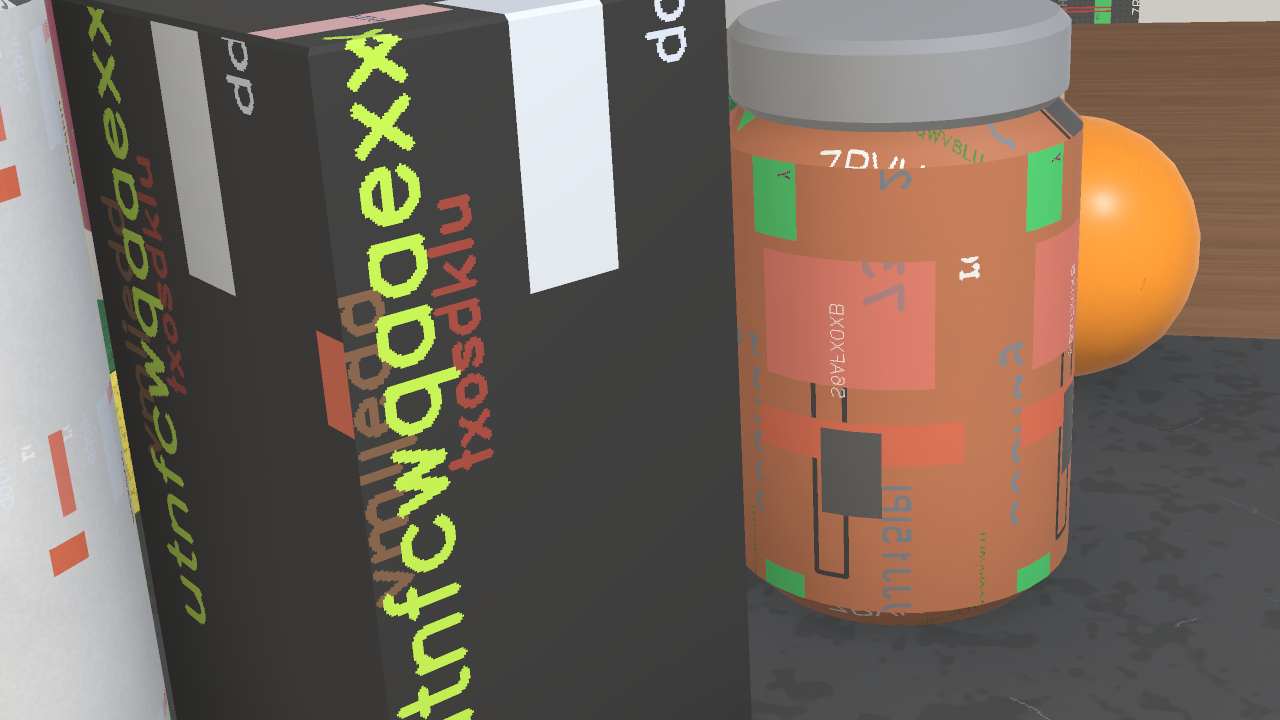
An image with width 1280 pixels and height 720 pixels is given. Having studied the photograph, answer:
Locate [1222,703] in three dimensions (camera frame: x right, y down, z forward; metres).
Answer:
(0.097, 0.057, 0.283)

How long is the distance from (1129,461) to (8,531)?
23.9 cm

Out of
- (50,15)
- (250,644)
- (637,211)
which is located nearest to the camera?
(637,211)

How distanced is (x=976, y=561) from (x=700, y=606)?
0.071 meters

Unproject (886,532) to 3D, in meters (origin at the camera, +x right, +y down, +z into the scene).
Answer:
(0.044, 0.030, 0.300)

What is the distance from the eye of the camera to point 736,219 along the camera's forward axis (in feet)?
0.985

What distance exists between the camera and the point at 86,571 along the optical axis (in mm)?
250

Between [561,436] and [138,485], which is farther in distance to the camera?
[138,485]

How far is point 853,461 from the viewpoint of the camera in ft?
0.974

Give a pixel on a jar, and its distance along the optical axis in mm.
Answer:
[905,300], 284 mm

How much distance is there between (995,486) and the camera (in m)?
0.299

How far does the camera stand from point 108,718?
258 mm

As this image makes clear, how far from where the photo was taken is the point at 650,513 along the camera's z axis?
9.56 inches

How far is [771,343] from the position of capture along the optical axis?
299 mm

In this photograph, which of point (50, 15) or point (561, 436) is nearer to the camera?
point (561, 436)

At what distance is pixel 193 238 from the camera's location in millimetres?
232

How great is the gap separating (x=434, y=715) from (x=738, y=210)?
0.112 m
